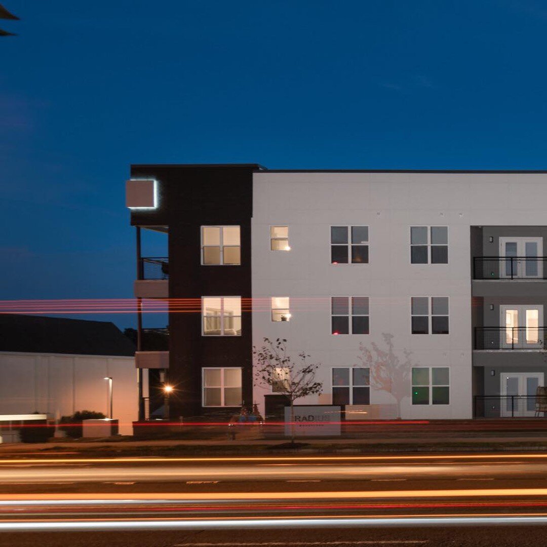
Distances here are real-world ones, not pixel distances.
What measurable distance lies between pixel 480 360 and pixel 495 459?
13763 millimetres

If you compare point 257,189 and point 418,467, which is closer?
point 418,467

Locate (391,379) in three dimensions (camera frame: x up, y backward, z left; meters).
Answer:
(-4.47, -33.50, -4.99)

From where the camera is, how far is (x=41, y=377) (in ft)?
139

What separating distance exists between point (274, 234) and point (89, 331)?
26115 mm

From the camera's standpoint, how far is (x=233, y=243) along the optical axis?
112 ft

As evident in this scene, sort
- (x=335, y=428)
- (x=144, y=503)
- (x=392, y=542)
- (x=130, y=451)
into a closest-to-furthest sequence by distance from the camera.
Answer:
(x=392, y=542) → (x=144, y=503) → (x=130, y=451) → (x=335, y=428)

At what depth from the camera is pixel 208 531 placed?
1127 centimetres

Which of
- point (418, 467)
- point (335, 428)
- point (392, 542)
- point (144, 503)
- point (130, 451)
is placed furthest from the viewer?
point (335, 428)

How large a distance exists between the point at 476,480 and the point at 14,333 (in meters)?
37.2

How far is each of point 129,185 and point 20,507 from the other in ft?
74.3

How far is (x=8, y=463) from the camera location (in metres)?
21.7

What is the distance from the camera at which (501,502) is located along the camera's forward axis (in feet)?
42.3

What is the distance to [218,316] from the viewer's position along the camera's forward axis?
112 ft

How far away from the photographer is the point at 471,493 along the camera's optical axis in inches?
543

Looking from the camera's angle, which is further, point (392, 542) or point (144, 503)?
point (144, 503)

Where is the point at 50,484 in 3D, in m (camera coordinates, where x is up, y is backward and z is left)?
(-4.25, -15.93, 4.49)

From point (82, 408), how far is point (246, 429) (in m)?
18.7

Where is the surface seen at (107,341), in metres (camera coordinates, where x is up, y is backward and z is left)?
(-4.83, -56.56, 11.86)

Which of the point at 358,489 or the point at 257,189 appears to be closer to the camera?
the point at 358,489

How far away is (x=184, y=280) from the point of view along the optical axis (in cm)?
3403

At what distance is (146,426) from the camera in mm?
31250

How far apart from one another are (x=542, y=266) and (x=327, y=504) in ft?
81.7
